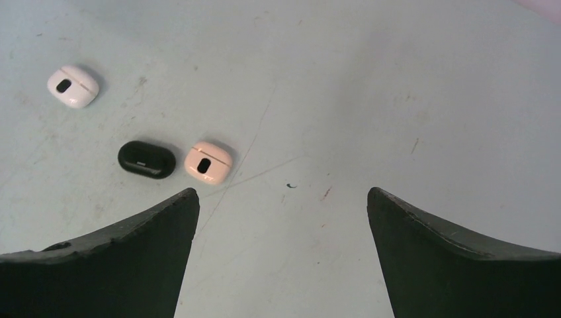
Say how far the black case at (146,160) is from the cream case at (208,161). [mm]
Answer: 69 mm
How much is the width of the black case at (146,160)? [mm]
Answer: 37 mm
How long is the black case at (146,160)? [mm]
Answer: 64 mm
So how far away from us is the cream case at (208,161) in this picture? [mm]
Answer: 336 mm
